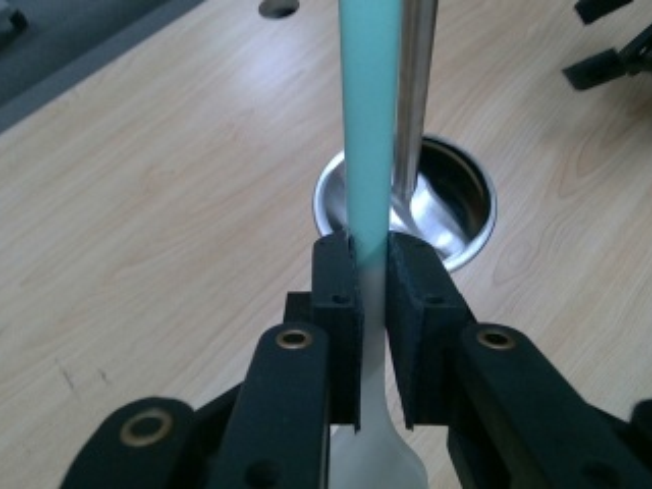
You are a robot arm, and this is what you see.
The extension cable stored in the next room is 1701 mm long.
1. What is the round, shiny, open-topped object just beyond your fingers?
It is a metal cup.
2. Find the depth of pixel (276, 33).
49.2cm.
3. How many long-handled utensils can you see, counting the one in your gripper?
Two
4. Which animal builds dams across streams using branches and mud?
The beaver
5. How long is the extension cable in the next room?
The extension cable is 1701 mm long.
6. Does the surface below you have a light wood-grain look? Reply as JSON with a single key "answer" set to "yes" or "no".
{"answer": "yes"}
